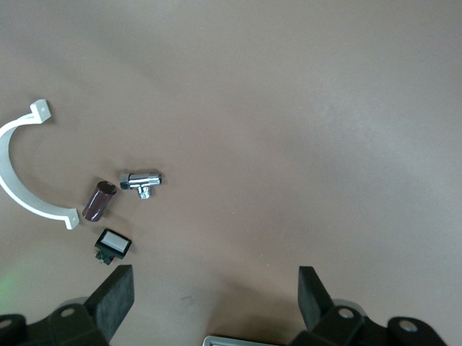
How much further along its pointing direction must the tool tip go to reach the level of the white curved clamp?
About 26.1 centimeters, forward only.
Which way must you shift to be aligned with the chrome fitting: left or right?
Left.
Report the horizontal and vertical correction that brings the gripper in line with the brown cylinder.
Shift 18.9 centimeters left and 0.4 centimeters up.
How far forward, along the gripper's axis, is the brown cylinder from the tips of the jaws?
It's 25.1 centimeters.
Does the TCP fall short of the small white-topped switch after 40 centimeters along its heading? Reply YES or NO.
NO
